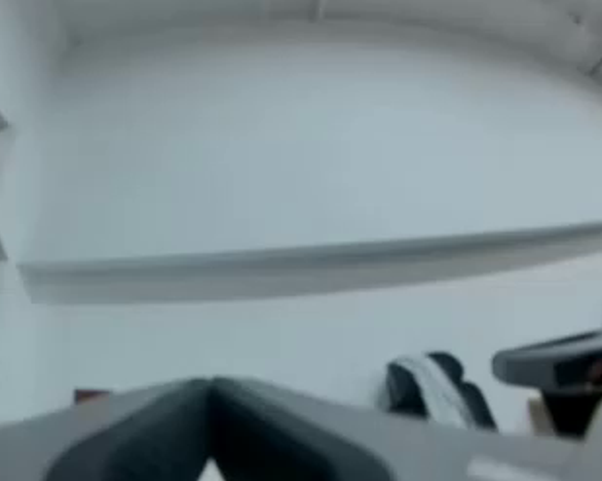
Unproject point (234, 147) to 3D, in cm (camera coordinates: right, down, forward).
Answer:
(-26.9, -40.3, 119.9)

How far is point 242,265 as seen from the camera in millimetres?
1177

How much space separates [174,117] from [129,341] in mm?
1031

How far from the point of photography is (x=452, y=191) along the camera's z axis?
1312 millimetres

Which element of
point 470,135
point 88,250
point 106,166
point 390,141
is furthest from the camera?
point 470,135

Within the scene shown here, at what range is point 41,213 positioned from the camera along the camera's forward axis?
0.920 metres

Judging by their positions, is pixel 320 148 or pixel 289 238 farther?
pixel 320 148

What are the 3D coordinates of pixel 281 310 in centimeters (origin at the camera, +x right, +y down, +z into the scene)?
(-6.9, 27.4, 114.3)

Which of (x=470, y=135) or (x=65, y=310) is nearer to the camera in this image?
(x=65, y=310)

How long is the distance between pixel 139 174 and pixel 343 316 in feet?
3.353

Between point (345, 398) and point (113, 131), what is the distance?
1534 mm

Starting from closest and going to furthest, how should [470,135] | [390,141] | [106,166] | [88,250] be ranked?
[88,250], [106,166], [390,141], [470,135]

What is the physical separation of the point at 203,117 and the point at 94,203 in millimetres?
638

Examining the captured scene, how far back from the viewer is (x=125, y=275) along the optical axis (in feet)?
3.475

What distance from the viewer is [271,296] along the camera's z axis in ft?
3.783

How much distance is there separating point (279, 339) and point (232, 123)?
3.120 ft

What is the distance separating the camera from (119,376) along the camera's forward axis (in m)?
0.915

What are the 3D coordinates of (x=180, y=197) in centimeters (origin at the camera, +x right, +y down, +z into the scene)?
(-46.2, -17.0, 106.3)

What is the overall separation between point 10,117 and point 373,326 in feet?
6.184

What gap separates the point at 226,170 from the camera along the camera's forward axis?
3.758 feet

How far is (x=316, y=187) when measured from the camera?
118.4 cm

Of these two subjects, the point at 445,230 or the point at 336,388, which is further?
the point at 445,230

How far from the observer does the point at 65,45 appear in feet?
4.208
